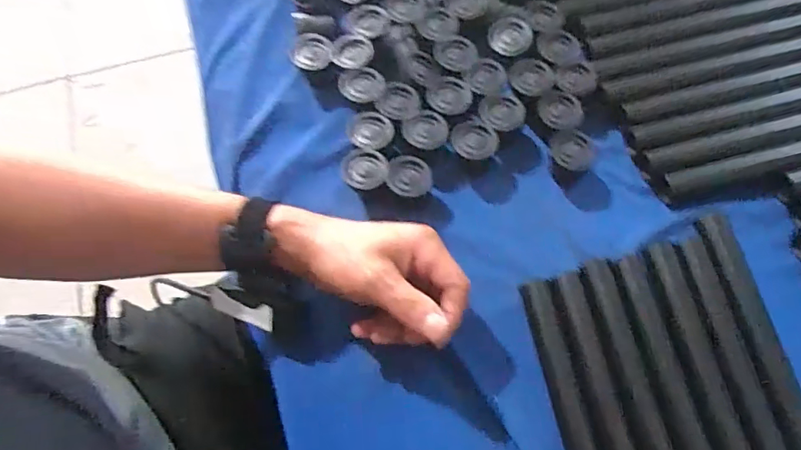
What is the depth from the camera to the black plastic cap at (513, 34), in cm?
44.4
